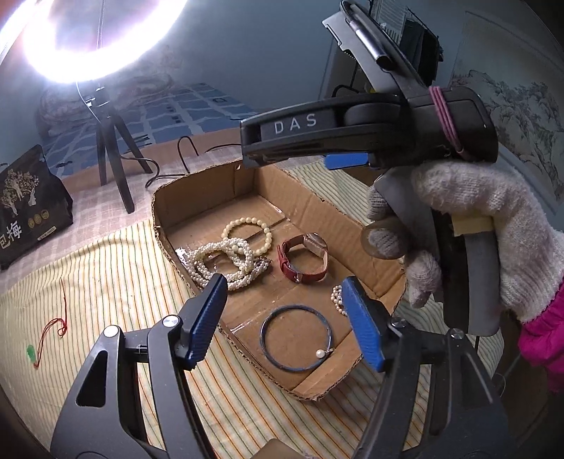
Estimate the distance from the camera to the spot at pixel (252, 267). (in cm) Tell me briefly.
Estimated at 22.9 cm.
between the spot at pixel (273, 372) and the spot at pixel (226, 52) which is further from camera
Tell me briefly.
Looks like the spot at pixel (226, 52).
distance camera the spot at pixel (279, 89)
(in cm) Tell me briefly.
Approximately 163.1 cm.
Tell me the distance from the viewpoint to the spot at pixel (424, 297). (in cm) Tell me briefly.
About 10.0 cm from the camera.
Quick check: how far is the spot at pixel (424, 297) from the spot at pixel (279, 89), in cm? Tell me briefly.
Roughly 194.6 cm.
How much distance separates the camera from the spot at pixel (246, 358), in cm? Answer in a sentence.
It's roughly 12.1 cm from the lens.
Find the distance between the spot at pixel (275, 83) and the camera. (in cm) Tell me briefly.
Estimated at 157.5 cm.
